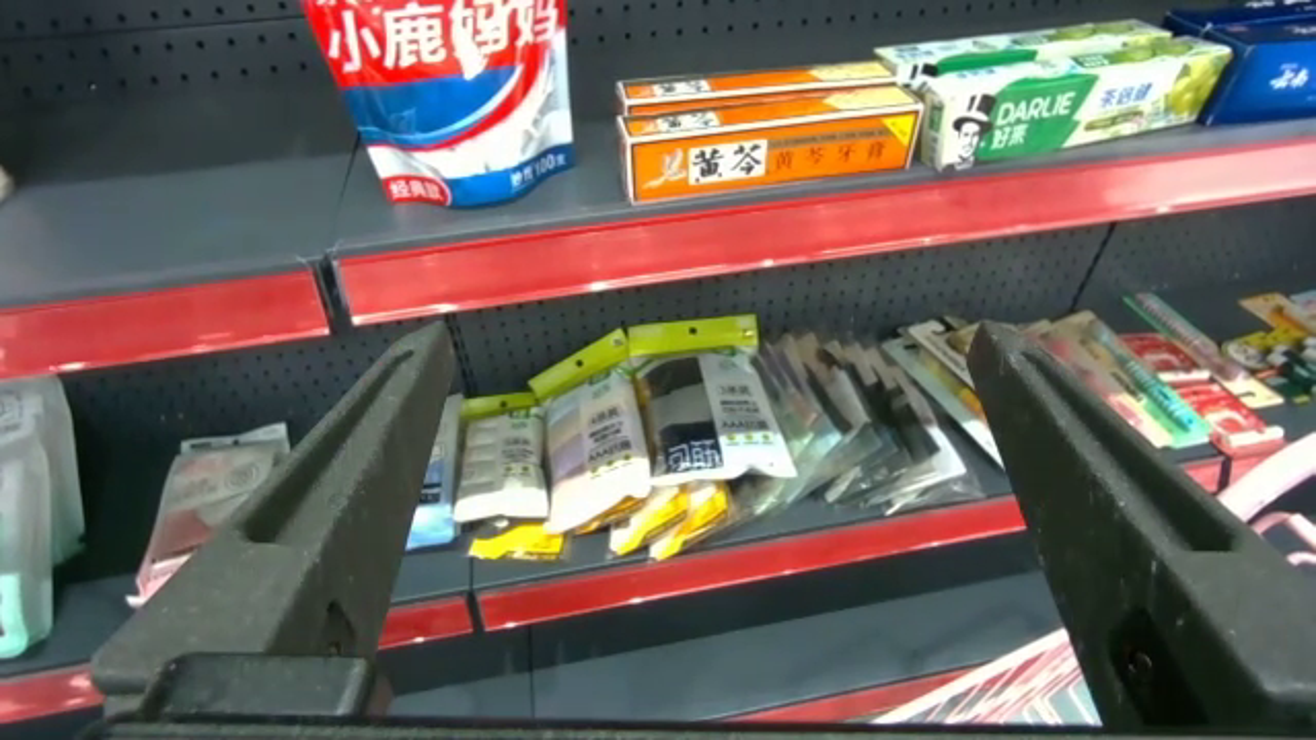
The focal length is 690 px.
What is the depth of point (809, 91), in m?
0.449
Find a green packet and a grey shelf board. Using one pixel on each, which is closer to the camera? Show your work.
Green packet: pixel (1012, 112), depth ≈ 43.6 cm
Grey shelf board: pixel (179, 186), depth ≈ 48.8 cm
Compare the depths: 43.6 < 48.8
Closer to the camera: green packet
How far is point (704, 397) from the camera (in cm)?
74.3
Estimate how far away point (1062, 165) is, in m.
0.459
